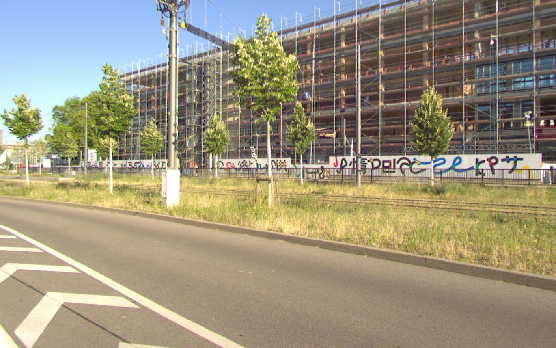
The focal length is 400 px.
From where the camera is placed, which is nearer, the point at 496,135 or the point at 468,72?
the point at 496,135

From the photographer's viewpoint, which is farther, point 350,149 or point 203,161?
point 203,161

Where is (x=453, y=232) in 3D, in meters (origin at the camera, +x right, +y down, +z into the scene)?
(3.49, 1.13, 8.03)

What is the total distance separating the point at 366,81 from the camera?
162 ft

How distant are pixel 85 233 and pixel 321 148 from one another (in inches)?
1729

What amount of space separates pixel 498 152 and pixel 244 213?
3703 cm

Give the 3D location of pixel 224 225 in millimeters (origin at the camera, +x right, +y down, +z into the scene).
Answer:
(-1202, 1129, 9159)

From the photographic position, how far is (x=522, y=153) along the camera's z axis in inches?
1526

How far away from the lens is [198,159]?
71.3 metres

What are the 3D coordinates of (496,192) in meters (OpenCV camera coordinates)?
(10.54, 0.85, 19.35)

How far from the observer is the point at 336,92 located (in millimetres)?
51433

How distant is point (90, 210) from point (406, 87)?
39.2 m

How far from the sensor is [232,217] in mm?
10391

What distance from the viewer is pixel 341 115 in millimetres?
49936

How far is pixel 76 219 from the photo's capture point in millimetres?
11592

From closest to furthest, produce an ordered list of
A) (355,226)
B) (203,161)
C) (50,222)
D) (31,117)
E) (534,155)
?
1. (355,226)
2. (50,222)
3. (31,117)
4. (534,155)
5. (203,161)

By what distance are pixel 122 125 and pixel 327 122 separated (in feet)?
137

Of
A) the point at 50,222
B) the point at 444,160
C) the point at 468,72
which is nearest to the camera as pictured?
the point at 50,222

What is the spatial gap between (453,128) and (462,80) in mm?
27369

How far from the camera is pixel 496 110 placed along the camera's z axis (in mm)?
40160

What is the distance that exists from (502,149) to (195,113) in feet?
160

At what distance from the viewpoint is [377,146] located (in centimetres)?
4697

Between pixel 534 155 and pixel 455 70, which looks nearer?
pixel 534 155
